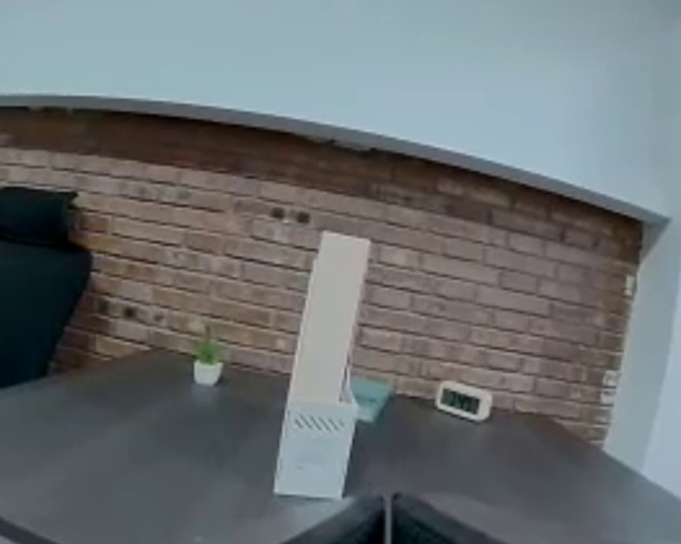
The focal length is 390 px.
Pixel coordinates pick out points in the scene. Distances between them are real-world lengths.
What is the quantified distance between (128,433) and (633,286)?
4.576 ft

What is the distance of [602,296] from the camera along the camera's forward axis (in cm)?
106.3

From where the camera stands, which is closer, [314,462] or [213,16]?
[314,462]

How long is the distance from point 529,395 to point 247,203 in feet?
3.313

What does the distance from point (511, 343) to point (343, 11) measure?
107.3cm

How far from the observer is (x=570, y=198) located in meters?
1.090

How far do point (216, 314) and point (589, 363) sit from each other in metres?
1.144

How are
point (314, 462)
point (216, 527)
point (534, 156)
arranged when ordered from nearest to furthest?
1. point (216, 527)
2. point (314, 462)
3. point (534, 156)

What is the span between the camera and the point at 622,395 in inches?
39.81

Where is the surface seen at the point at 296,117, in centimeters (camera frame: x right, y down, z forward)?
(-11.8, -39.8, 99.0)

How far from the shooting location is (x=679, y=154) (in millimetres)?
928

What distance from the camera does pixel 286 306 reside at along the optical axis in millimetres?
1090

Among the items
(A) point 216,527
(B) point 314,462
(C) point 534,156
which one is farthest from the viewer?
(C) point 534,156

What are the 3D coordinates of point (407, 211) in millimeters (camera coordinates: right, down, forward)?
(190, -177, 1100)

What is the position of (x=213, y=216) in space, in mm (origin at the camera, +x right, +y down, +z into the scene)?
(-365, -162, 1118)

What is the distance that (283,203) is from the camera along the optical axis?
3.653 ft

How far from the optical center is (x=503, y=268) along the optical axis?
3.541ft

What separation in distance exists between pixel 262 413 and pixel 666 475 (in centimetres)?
117.4

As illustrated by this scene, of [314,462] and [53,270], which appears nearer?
[314,462]

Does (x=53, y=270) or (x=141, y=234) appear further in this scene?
(x=141, y=234)

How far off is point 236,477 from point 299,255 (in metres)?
0.711

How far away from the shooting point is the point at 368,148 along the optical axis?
3.664 ft

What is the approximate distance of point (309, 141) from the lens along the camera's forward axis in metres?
1.124
